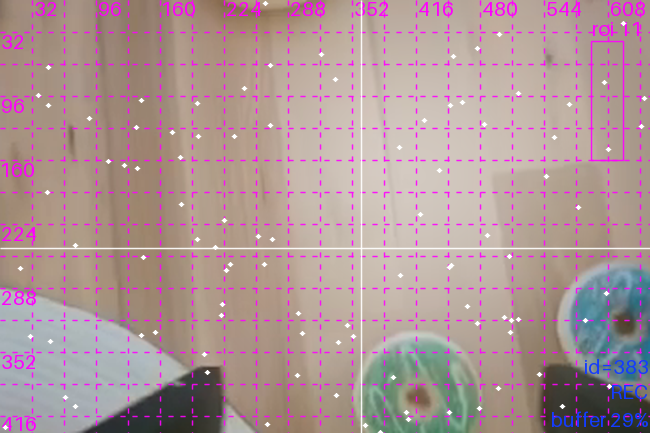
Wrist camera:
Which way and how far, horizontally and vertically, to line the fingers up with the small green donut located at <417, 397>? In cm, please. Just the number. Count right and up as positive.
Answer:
(2.2, -5.9)
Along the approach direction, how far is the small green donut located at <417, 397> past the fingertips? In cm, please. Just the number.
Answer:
10.3
